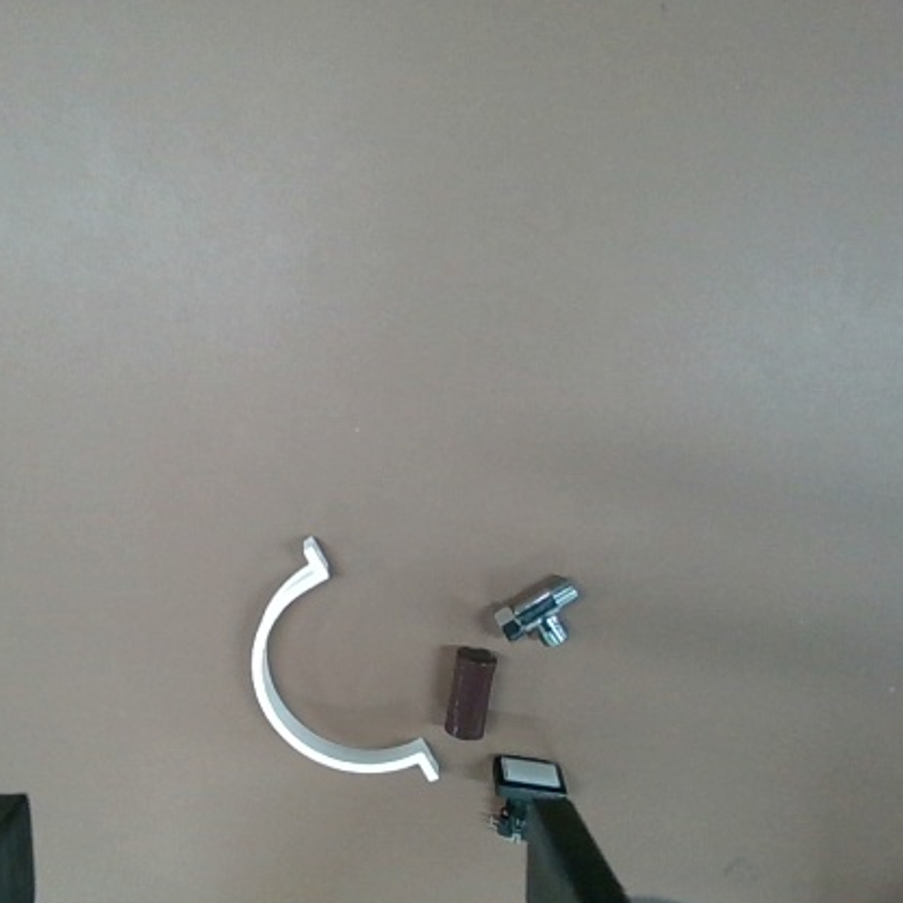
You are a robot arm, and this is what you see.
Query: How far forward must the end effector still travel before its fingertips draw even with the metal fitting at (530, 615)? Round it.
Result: 42 cm
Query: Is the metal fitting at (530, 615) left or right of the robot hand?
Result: Right
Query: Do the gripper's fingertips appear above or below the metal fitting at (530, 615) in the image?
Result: Below
